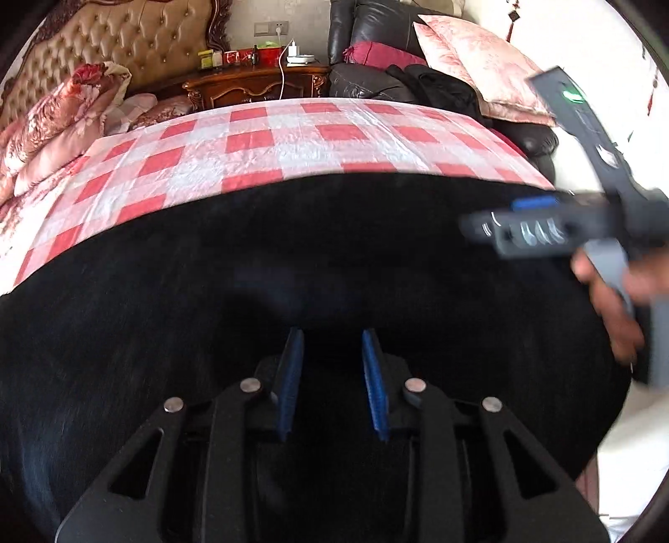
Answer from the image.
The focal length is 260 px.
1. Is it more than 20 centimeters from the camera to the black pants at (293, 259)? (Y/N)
N
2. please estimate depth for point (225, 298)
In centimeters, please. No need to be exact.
~13 centimeters
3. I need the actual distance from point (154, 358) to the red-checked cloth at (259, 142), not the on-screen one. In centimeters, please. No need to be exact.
~25 centimeters
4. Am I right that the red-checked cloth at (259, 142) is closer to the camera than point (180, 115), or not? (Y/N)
Y
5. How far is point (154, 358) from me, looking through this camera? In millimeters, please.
~108 millimeters
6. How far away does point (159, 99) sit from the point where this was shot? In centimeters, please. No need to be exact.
~89 centimeters
